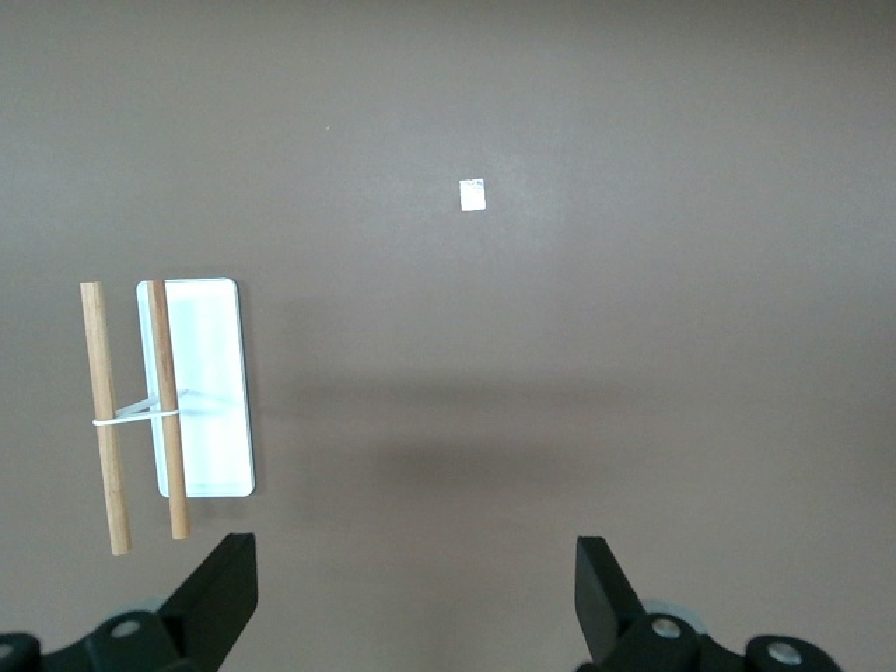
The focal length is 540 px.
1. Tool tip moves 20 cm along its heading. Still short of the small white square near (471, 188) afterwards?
Yes.
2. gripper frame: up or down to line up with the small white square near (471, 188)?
up
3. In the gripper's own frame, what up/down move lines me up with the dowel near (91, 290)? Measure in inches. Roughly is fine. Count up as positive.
3
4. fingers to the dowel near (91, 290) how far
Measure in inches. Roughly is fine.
16
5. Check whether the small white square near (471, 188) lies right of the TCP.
Yes.
